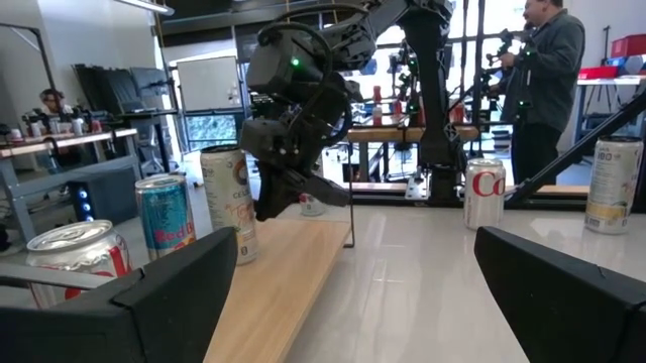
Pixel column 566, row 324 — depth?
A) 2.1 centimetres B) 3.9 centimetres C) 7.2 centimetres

C

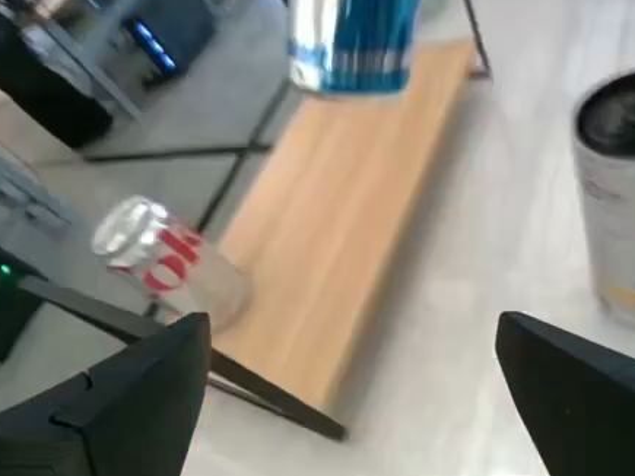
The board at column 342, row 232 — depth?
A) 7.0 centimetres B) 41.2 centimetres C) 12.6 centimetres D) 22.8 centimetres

B

